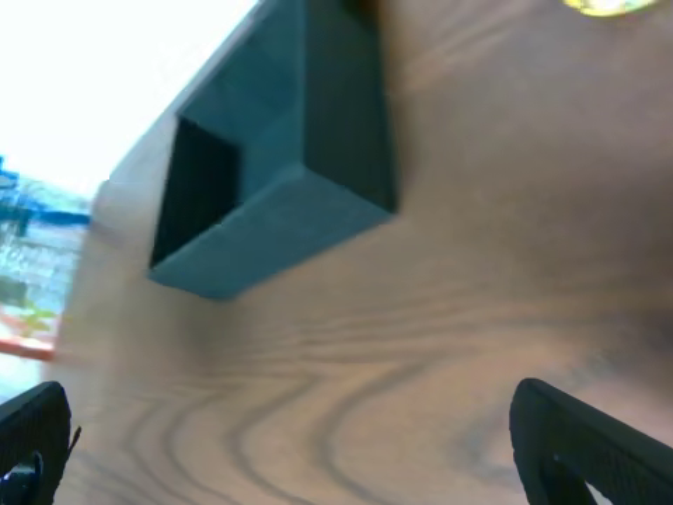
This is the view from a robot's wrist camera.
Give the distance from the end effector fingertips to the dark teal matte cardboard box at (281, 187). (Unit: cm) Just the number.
18.2
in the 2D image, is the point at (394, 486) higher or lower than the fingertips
lower
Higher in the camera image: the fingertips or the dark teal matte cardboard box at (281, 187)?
the dark teal matte cardboard box at (281, 187)
